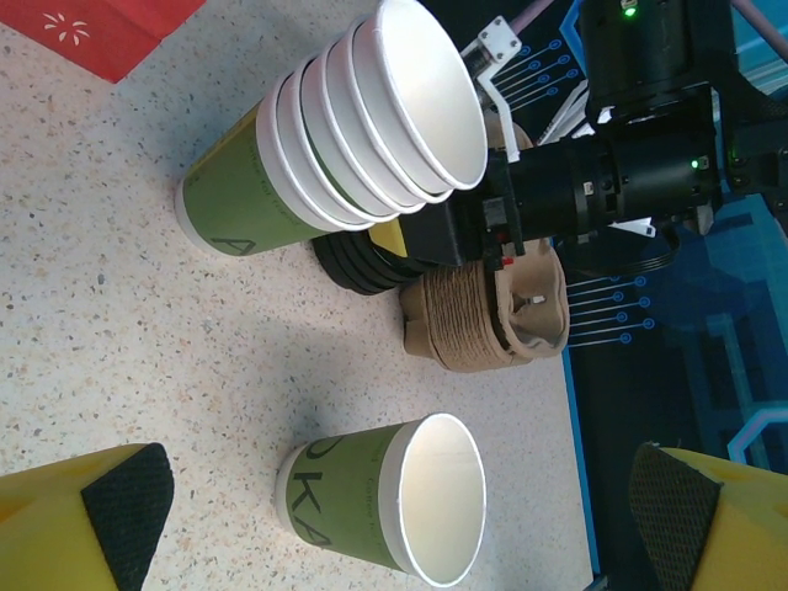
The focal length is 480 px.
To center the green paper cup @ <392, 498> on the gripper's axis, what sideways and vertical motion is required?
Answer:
It's 4 mm left and 122 mm down.
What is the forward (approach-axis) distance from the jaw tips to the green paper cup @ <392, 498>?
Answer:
Approx. 95 mm.
